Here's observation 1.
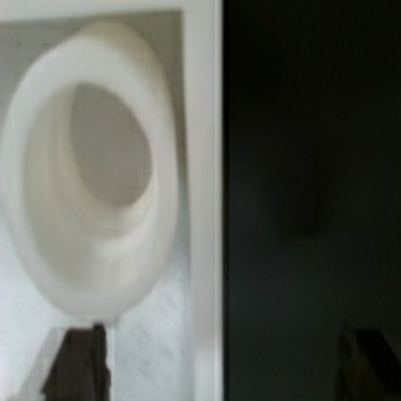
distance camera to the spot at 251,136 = 86 millimeters
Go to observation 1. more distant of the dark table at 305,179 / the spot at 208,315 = The dark table at 305,179
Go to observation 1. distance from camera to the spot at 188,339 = 98 millimeters
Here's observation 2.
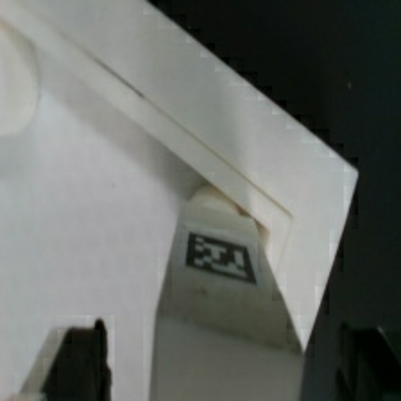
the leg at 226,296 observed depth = 63 millimeters
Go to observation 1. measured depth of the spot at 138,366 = 98 millimeters
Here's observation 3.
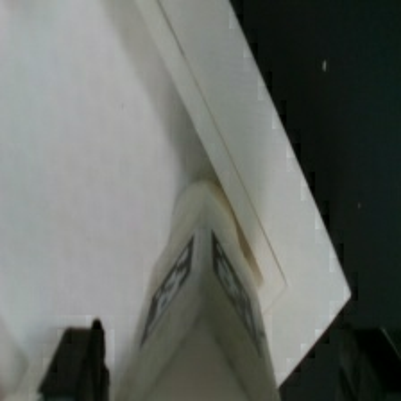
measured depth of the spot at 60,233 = 145 millimeters
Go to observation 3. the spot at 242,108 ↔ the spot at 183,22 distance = 29 millimeters
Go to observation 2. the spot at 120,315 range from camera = 153 millimeters
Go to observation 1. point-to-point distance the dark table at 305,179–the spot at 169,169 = 53 millimeters
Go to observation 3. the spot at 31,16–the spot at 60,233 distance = 59 millimeters
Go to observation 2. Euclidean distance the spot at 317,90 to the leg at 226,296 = 101 millimeters
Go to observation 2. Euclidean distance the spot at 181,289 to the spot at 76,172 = 105 millimeters
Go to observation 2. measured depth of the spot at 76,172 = 146 millimeters
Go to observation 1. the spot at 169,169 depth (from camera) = 58 millimeters
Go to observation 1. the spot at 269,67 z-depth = 82 millimeters
